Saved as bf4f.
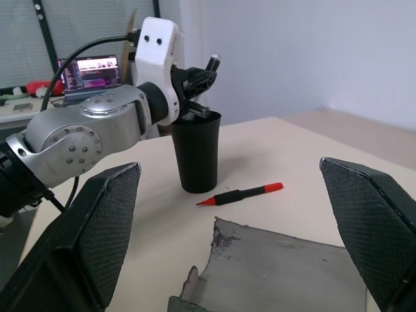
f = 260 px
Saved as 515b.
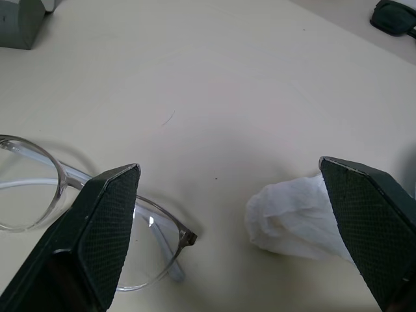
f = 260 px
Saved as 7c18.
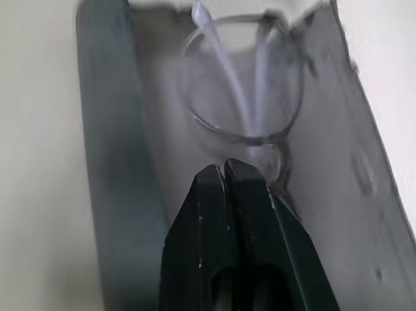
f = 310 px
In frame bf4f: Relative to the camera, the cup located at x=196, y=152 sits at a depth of 366 millimeters.
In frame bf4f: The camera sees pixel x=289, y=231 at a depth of 310 millimeters.
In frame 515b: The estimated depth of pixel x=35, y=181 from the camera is 146 millimeters.
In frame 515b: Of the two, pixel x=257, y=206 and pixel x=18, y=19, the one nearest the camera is pixel x=257, y=206.
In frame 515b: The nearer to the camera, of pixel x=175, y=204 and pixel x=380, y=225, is pixel x=380, y=225.
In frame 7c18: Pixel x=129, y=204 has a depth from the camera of 89 millimeters.
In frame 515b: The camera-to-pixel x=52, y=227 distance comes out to 61 millimeters.
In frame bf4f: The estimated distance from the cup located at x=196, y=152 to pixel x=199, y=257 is 143 millimeters.
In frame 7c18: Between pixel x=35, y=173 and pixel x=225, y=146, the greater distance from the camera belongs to pixel x=225, y=146.
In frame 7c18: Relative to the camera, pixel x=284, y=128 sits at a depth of 132 millimeters.
